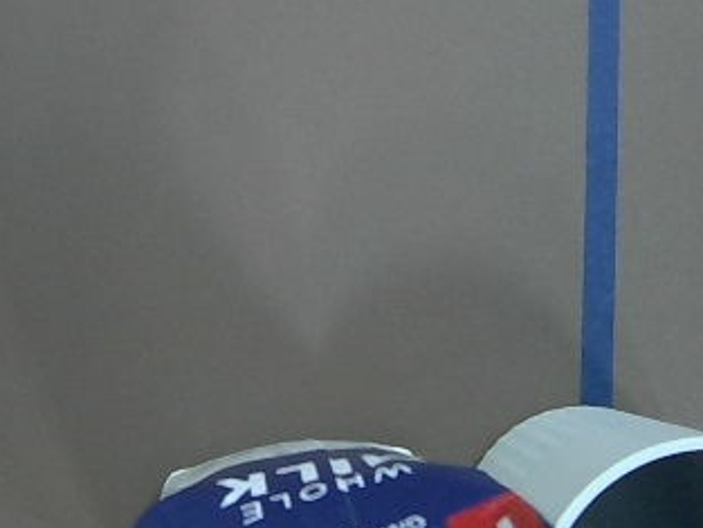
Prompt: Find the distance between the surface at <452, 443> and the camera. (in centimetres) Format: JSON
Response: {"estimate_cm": 32.7}

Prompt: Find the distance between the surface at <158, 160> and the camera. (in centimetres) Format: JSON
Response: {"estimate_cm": 32.1}

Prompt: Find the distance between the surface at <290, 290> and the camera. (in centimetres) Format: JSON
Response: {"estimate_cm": 32.3}

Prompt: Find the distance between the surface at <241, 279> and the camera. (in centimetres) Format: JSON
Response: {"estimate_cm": 32.2}

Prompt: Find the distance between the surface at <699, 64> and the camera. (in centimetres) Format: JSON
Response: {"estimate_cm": 33.5}

